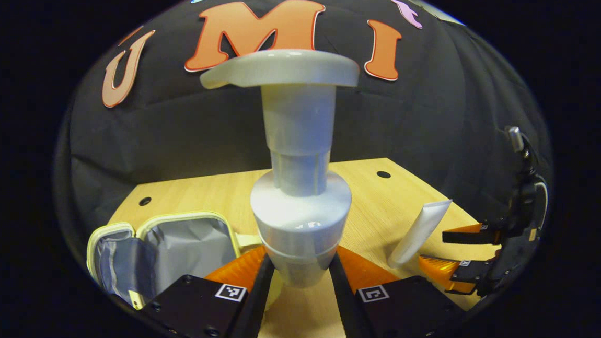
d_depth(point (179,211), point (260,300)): 33.5 centimetres
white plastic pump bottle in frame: Yes
